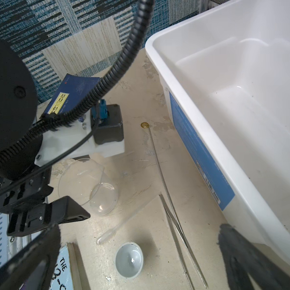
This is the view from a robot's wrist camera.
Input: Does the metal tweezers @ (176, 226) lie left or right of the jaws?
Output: right
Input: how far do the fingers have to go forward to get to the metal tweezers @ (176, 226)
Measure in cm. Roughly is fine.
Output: 13 cm
